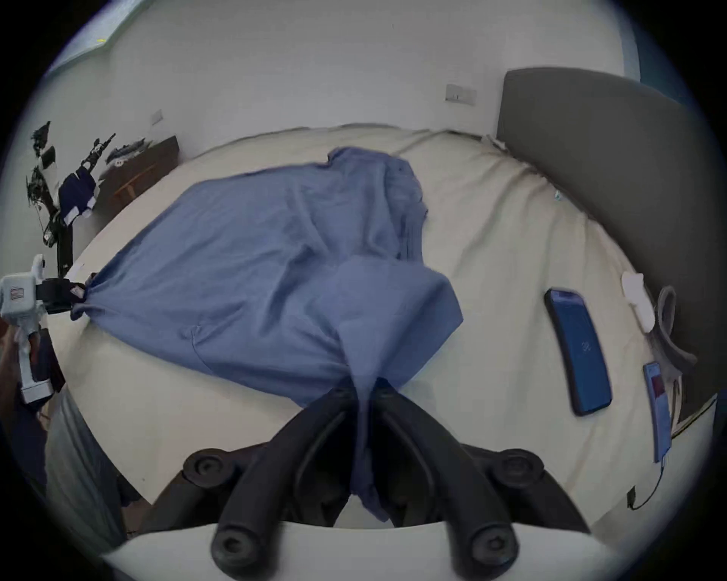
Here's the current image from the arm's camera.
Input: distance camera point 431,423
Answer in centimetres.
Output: roughly 6.7 cm
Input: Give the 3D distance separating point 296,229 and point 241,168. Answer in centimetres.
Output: roughly 49.4 cm
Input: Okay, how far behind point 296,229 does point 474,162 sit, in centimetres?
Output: roughly 25.5 cm
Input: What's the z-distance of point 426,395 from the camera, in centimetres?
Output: roughly 14.4 cm
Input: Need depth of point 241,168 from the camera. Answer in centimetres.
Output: roughly 52.9 cm
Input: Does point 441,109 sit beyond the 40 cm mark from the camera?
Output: yes
